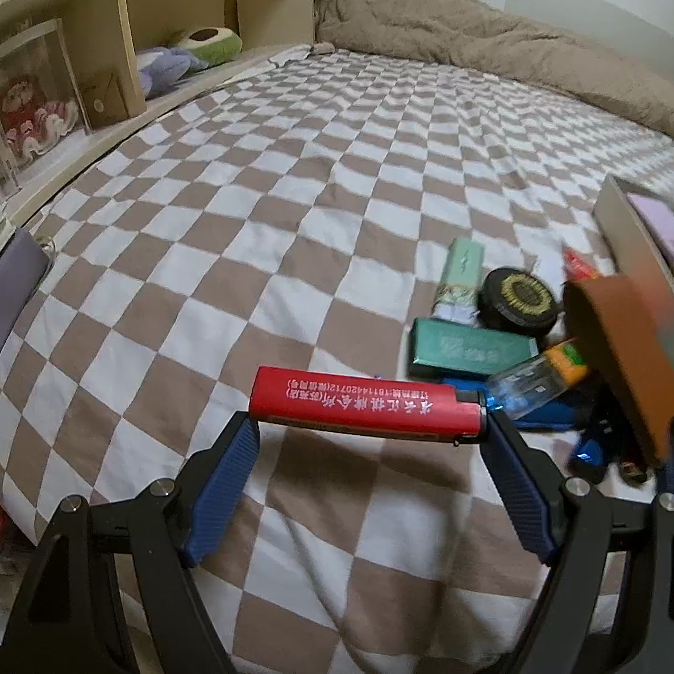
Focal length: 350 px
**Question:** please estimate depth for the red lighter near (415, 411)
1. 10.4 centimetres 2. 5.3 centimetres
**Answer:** 1

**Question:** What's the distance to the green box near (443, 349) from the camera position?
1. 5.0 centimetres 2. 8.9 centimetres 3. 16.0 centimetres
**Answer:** 3

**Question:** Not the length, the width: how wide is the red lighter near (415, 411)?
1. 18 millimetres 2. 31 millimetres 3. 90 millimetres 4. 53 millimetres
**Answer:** 1

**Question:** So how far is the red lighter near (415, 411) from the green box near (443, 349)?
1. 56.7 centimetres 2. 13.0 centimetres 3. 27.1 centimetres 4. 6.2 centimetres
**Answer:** 4

